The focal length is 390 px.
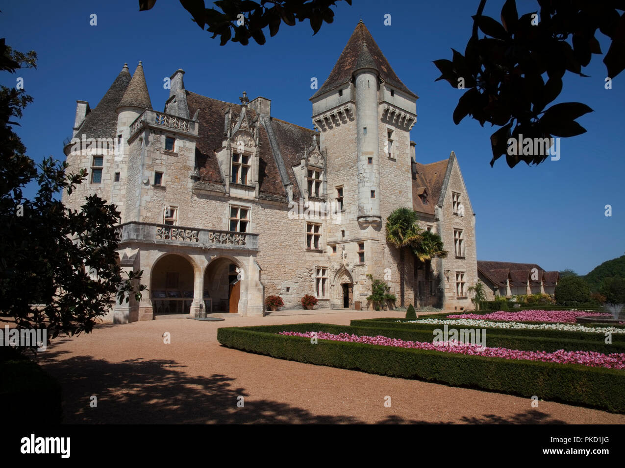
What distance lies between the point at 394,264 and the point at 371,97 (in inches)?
438

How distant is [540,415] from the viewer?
213 inches

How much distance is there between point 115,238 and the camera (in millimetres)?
7028

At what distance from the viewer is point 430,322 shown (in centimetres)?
1366

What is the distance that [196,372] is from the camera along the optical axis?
25.6ft

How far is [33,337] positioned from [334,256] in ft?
66.2

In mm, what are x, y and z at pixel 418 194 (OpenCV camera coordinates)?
(8252, -3110, 30468)

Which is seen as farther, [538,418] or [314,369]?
[314,369]

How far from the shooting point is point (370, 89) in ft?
84.9

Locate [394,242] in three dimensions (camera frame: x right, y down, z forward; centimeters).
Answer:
(530, 55, 2516)

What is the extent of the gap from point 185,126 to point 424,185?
19548 mm

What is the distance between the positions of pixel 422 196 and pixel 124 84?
872 inches

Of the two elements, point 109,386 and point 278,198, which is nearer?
point 109,386

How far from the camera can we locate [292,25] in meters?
2.63

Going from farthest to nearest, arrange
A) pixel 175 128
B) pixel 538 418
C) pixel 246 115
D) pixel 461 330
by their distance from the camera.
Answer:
1. pixel 246 115
2. pixel 175 128
3. pixel 461 330
4. pixel 538 418

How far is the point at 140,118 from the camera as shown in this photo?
1969 centimetres

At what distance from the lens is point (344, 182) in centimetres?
2660

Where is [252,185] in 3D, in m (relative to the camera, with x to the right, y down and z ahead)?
(-3.58, -2.87, 23.32)

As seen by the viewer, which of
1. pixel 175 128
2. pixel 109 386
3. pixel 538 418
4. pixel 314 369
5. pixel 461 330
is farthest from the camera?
pixel 175 128

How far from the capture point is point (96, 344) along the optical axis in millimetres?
10957

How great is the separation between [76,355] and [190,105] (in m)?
18.6

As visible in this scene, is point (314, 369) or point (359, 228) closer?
point (314, 369)

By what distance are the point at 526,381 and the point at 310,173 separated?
71.7 ft
